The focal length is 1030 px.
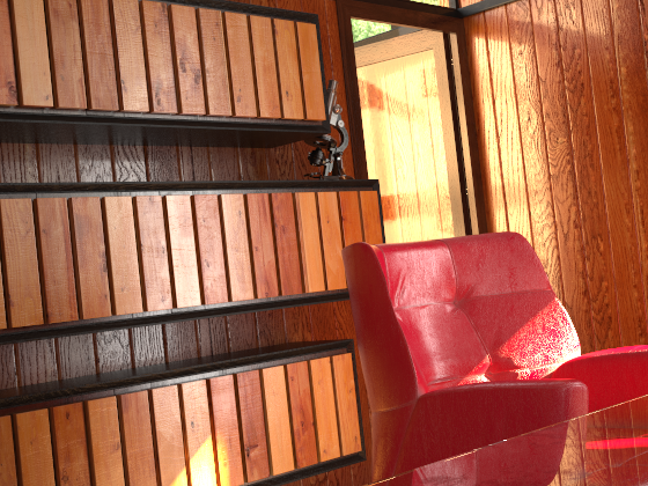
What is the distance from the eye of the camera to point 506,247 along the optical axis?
2.49m

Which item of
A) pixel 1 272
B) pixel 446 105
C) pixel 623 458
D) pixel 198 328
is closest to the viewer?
pixel 623 458

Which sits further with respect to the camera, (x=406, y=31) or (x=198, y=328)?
(x=406, y=31)

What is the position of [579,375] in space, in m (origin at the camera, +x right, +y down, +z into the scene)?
(0.59, 0.30, 2.33)

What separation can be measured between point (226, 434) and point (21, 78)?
1097 millimetres

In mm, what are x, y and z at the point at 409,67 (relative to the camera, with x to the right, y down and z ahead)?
(371, -764, 4451)

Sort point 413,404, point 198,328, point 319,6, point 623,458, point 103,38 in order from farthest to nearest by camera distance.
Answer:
1. point 319,6
2. point 198,328
3. point 103,38
4. point 413,404
5. point 623,458

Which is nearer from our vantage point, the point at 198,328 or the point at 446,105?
the point at 198,328

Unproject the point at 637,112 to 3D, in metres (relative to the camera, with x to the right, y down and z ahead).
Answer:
(1.17, -0.49, 3.75)

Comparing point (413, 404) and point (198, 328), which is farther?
point (198, 328)

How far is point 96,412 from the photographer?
2.64m

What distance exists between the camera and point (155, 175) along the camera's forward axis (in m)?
3.21

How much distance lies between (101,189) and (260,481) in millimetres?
960

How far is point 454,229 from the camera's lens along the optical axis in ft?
14.2

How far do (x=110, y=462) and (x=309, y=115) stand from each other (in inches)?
48.3

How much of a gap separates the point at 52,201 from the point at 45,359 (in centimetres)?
52

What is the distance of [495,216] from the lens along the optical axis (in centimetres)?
425

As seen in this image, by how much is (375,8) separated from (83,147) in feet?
4.65

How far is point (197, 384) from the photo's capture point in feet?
9.35

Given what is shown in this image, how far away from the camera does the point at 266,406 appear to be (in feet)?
9.85

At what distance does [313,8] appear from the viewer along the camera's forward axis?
3738 millimetres

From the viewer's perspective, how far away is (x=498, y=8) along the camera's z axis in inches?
165

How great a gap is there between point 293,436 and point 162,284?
2.08 ft
